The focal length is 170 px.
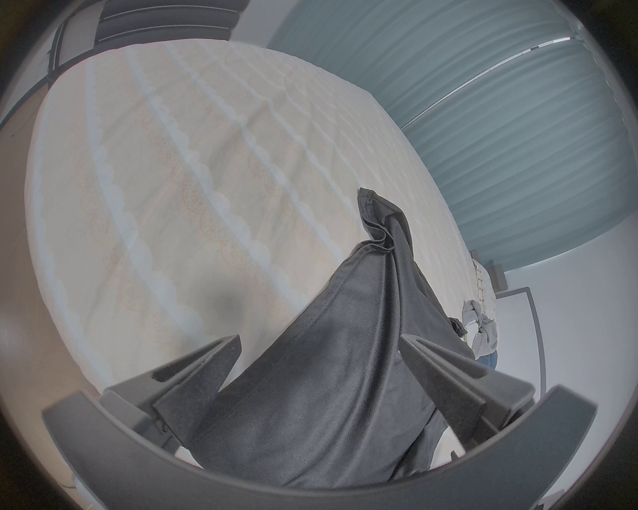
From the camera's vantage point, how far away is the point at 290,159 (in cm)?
19.7

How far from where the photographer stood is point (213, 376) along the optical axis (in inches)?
2.47

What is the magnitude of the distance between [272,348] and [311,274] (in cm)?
7.6

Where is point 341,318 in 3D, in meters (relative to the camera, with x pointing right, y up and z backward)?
(0.022, -0.063, -0.164)

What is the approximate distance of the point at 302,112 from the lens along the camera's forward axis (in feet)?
0.82

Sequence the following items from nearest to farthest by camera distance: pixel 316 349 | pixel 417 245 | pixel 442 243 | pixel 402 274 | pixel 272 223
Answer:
pixel 316 349
pixel 272 223
pixel 402 274
pixel 417 245
pixel 442 243

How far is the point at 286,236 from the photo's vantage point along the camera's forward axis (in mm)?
163

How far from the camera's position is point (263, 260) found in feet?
0.47

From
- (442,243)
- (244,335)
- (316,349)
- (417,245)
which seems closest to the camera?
(244,335)

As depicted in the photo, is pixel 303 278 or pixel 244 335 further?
pixel 303 278

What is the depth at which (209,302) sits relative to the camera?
0.355 ft

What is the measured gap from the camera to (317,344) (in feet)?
0.46

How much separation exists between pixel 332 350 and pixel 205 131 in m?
0.25

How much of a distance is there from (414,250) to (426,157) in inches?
51.87

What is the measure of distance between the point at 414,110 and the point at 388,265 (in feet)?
4.83

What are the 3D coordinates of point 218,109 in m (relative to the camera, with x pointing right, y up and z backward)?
(-0.121, 0.177, -0.152)

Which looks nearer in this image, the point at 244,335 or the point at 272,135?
the point at 244,335

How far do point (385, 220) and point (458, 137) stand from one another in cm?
142.0

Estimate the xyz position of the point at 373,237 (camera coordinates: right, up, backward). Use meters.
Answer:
(0.081, 0.026, -0.247)

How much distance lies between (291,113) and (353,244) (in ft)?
0.78

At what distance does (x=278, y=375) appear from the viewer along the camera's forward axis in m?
0.11

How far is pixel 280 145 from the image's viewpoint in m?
0.19

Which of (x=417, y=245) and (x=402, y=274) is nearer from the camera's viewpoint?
(x=402, y=274)
